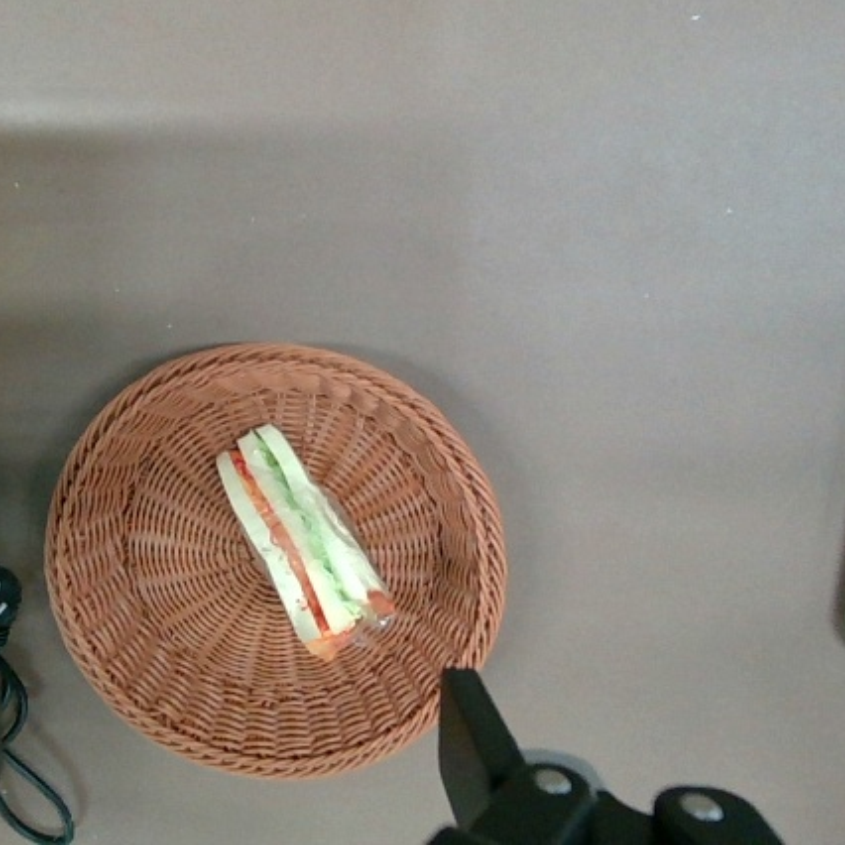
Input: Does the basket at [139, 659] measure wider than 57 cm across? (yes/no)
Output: No.
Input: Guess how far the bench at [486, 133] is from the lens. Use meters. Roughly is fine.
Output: The bench at [486, 133] sits about 0.49 m away.
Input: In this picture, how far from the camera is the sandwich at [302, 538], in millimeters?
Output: The depth is 438 mm.
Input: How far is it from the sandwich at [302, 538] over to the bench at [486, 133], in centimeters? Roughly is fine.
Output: It's about 28 cm.
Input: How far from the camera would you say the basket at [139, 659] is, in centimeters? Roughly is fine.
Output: Roughly 53 cm.
